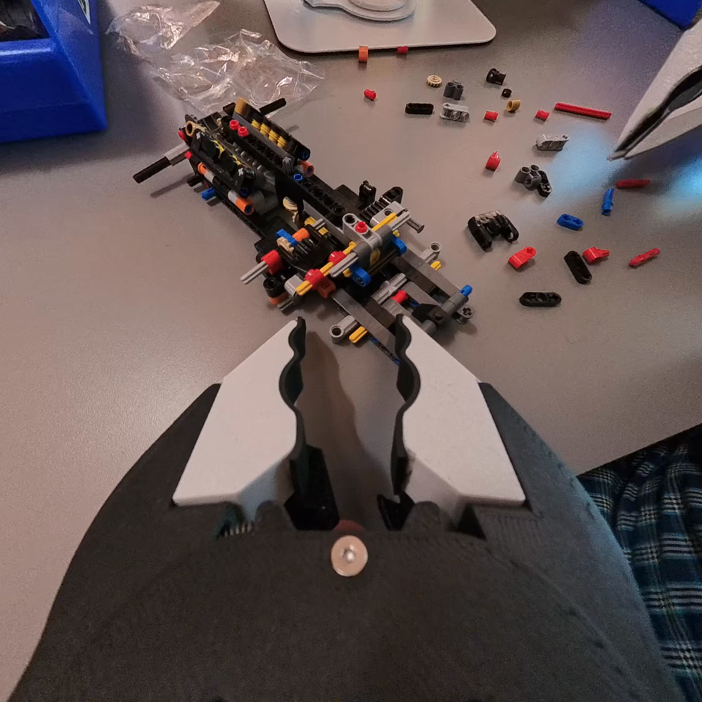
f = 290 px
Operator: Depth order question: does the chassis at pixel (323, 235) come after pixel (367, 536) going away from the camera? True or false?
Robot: True
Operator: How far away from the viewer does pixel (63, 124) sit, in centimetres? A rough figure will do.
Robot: 20 cm
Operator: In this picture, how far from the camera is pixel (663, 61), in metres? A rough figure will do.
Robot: 0.31 m
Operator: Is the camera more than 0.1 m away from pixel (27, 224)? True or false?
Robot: True
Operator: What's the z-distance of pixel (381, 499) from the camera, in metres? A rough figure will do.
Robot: 0.13 m
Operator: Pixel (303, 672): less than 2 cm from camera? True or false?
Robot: False
